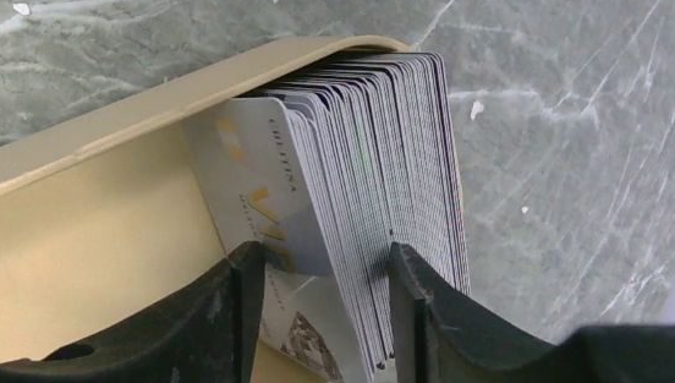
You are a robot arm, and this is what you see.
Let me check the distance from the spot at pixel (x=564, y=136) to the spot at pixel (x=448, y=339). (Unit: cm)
25.5 cm
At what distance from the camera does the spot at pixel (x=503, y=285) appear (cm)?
30.0 cm
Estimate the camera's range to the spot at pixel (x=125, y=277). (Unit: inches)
6.3 in
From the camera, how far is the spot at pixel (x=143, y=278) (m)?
0.165 m
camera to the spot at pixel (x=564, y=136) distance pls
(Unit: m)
0.302 m
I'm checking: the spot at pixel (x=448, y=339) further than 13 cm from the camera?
no
